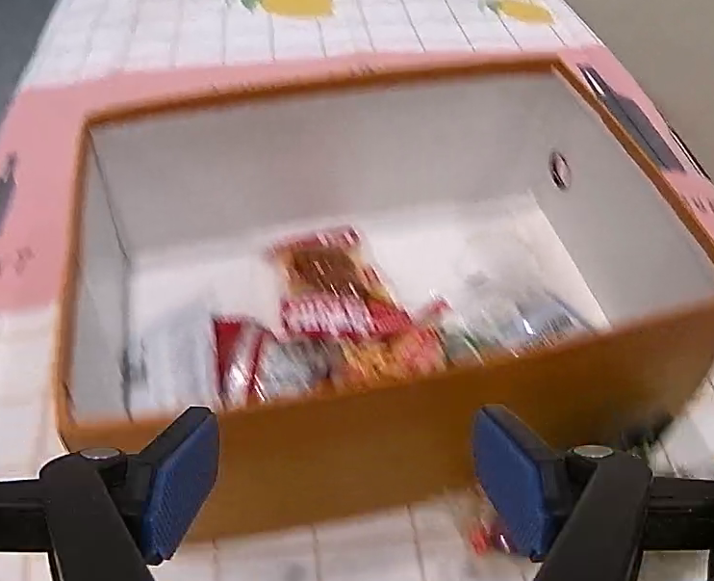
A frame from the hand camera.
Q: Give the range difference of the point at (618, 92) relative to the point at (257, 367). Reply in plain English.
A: About 246 mm.
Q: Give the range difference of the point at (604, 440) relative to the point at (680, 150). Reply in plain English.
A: About -214 mm.
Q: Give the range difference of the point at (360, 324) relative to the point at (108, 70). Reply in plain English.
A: About -270 mm.
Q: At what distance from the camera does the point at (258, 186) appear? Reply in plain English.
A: 443 mm.
